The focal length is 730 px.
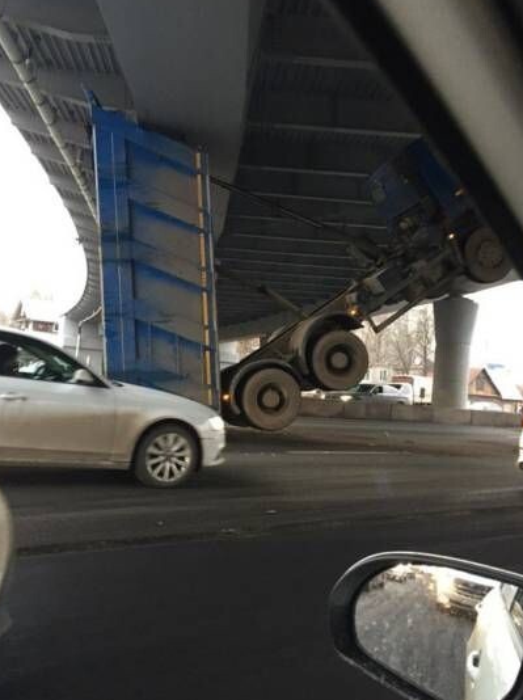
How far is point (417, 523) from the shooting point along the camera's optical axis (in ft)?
24.0

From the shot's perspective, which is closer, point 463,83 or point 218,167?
point 463,83

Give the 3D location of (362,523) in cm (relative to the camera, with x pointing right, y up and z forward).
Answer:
(99, -171, 716)

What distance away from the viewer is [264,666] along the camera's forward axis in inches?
142

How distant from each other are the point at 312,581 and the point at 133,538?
1712 millimetres

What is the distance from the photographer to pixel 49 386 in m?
7.66

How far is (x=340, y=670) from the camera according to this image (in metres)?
3.64

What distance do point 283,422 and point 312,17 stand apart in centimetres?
644

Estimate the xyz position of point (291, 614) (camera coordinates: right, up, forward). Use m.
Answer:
(0.18, -1.59, 4.38)

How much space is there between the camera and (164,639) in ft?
12.7

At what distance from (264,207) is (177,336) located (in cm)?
741

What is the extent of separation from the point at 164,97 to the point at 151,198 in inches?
59.1

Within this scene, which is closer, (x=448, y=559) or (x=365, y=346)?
(x=448, y=559)

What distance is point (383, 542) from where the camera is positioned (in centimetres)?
642

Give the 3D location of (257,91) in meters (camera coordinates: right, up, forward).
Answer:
(-0.07, 4.37, 12.35)

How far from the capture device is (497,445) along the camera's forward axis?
1796 cm

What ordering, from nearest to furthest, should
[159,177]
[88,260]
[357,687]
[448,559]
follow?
1. [448,559]
2. [357,687]
3. [159,177]
4. [88,260]

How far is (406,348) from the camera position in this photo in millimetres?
48317

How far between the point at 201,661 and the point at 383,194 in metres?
11.5

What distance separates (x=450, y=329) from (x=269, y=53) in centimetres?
2190

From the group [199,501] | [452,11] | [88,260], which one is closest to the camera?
[452,11]

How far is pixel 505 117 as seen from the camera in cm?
132

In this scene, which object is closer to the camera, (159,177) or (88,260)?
(159,177)
